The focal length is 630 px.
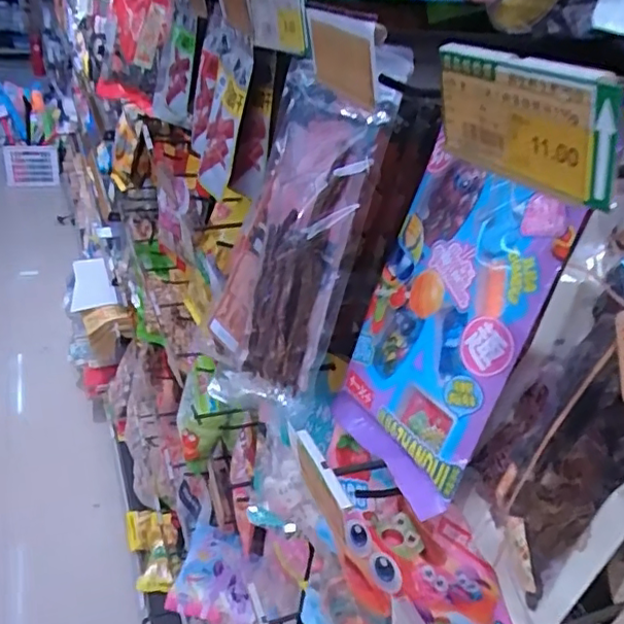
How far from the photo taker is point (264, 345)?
0.490 metres

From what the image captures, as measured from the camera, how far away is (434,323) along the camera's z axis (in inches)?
17.15

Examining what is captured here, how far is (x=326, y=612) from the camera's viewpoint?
606mm

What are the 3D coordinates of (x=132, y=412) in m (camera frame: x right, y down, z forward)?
(-0.547, 0.306, 1.905)

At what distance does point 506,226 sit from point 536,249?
30 millimetres

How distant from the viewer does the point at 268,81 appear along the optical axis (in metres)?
0.638

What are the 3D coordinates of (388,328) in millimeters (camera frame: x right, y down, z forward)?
(59, 13, 478)

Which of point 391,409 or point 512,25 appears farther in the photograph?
point 391,409

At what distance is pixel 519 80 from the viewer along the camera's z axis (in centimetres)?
21.2

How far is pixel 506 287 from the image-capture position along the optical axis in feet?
1.276

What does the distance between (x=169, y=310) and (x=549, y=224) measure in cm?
105.2

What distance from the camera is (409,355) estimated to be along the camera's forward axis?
0.451 meters

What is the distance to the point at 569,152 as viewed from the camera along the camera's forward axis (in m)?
0.203

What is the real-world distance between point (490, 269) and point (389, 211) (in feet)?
0.491

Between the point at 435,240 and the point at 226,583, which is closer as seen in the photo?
the point at 435,240

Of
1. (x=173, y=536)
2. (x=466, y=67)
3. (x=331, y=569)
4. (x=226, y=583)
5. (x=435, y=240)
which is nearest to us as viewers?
(x=466, y=67)

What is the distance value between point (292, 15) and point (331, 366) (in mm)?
311

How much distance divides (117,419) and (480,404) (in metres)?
1.830

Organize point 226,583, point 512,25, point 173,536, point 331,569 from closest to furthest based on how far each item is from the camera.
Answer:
point 512,25, point 331,569, point 226,583, point 173,536

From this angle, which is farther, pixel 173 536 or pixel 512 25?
pixel 173 536

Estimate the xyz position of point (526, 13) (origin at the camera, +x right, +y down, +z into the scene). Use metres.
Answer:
(0.131, -0.182, 0.383)

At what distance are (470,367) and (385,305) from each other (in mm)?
100

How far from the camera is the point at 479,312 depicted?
403 millimetres
